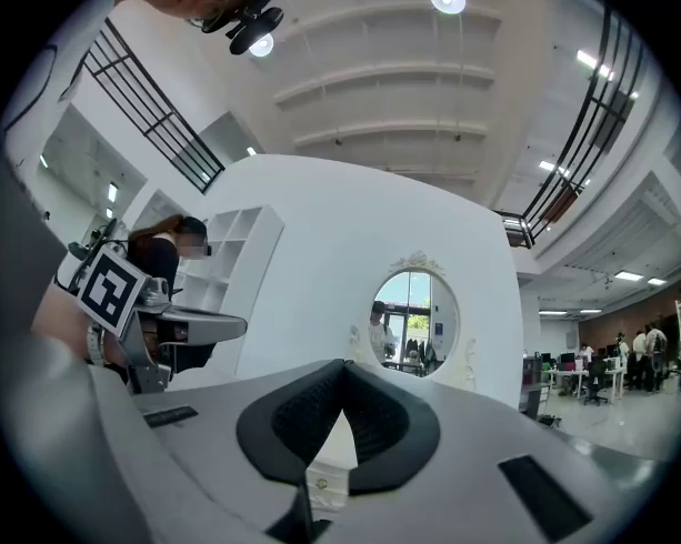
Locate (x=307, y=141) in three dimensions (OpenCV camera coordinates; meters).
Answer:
(-0.997, -3.832, 4.179)

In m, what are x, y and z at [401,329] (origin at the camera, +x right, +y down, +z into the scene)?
(0.312, 0.293, 0.800)

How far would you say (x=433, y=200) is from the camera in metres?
1.086

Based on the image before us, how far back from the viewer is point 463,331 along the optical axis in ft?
2.145

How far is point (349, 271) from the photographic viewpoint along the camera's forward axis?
1020mm

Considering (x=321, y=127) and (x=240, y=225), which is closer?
(x=240, y=225)

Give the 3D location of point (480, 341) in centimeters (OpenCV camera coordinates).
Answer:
(66.2, 32.9, 61.7)

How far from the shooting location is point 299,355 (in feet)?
2.904

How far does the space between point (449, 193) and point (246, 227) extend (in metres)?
1.607

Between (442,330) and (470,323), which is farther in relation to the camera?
(442,330)

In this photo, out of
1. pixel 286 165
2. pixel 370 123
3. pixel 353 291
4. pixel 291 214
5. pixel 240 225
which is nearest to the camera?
pixel 353 291

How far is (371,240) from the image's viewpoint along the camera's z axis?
1073mm

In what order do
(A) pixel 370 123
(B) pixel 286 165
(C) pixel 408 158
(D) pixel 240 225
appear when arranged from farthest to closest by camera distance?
(C) pixel 408 158
(A) pixel 370 123
(B) pixel 286 165
(D) pixel 240 225

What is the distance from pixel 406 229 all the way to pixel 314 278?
0.677 meters

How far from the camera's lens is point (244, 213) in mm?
1206

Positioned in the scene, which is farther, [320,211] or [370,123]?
[370,123]

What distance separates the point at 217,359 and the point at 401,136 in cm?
562.4

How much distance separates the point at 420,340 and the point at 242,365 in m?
1.106

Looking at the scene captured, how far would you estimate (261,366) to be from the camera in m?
0.910

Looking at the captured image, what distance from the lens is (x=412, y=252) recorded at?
2.852ft

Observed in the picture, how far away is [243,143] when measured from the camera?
3858 mm

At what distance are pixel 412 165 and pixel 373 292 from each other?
5.098 metres

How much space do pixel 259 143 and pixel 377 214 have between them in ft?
17.546
